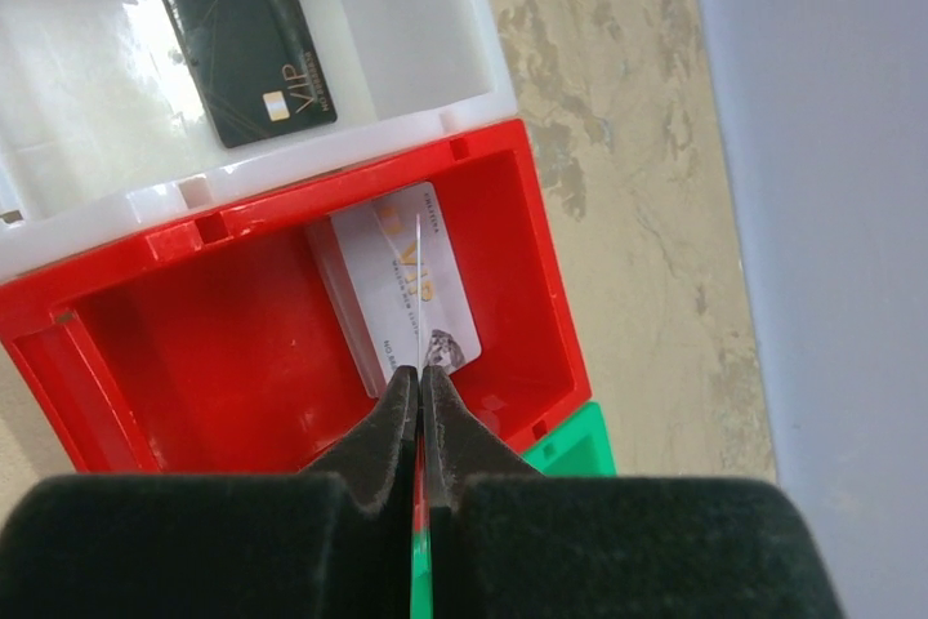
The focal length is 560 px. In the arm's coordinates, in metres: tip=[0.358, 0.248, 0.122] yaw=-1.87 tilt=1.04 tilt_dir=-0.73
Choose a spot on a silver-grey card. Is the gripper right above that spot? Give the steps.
Silver-grey card: pixel (391, 277)
Going straight down, the gripper lands at: (275, 356)
Error right in the image ~ 0.042 m
Error up in the image ~ 0.033 m
Image right, in the arm's axes = (cos(yaw), sin(yaw)) = (cos(-1.87), sin(-1.87)) = (-0.295, -0.956)
Image up, in the arm's axes = (-sin(yaw), cos(yaw)) = (0.956, -0.295)
Move = error right * image right + error up * image up = 0.042 * (-0.295, -0.956) + 0.033 * (0.956, -0.295) = (0.019, -0.050) m
New position = tip + move = (0.358, 0.248) + (0.019, -0.050) = (0.377, 0.198) m
Distance to move = sqrt(0.019**2 + (-0.050)**2) = 0.053 m
Lined up (within 0.02 m)? 0.053 >= 0.02, so no
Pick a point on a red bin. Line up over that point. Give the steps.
Red bin: pixel (191, 374)
Going straight down, the gripper lands at: (275, 356)
Error right in the image ~ -0.034 m
Error up in the image ~ -0.006 m
Image right, in the arm's axes = (cos(yaw), sin(yaw)) = (cos(-1.87), sin(-1.87)) = (-0.295, -0.956)
Image up, in the arm's axes = (-sin(yaw), cos(yaw)) = (0.956, -0.295)
Move = error right * image right + error up * image up = -0.034 * (-0.295, -0.956) + (-0.006) * (0.956, -0.295) = (0.004, 0.034) m
New position = tip + move = (0.358, 0.248) + (0.004, 0.034) = (0.362, 0.282) m
Distance to move = sqrt(0.004**2 + 0.034**2) = 0.034 m
Lined up before the move (within 0.02 m)? 0.034 >= 0.02, so no
